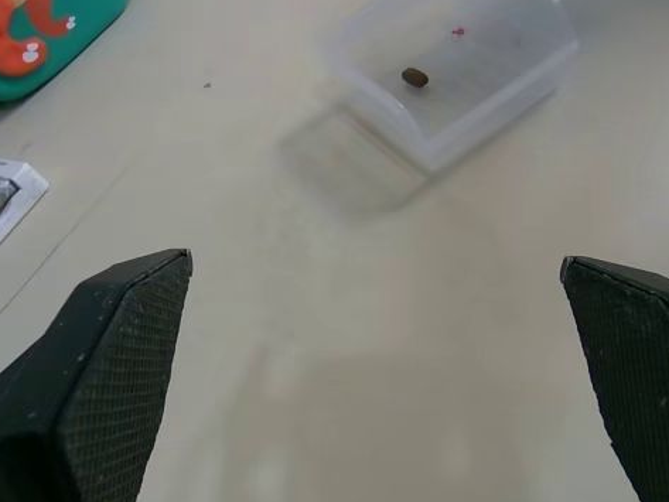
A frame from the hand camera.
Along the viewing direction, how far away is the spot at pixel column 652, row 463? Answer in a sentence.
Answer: The camera is separated from the spot at pixel column 652, row 463 by 7.6 cm.
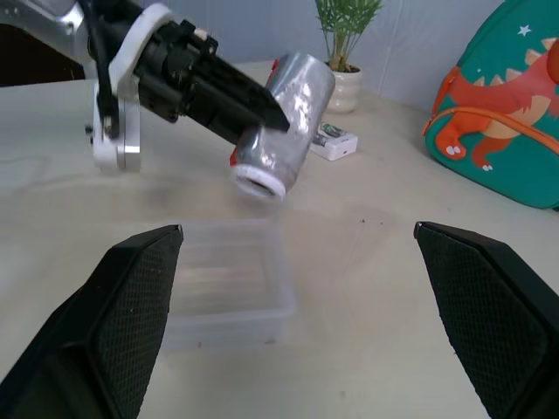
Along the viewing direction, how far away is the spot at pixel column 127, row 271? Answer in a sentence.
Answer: The camera is separated from the spot at pixel column 127, row 271 by 6.9 cm.
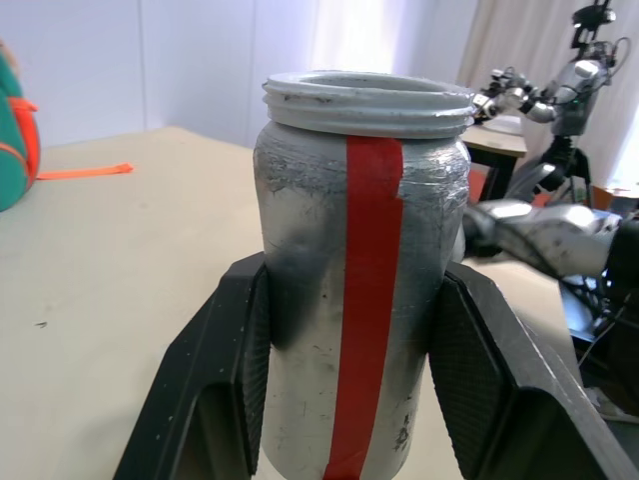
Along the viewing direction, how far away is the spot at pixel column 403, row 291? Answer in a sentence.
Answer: The camera is separated from the spot at pixel column 403, row 291 by 7.4 cm.
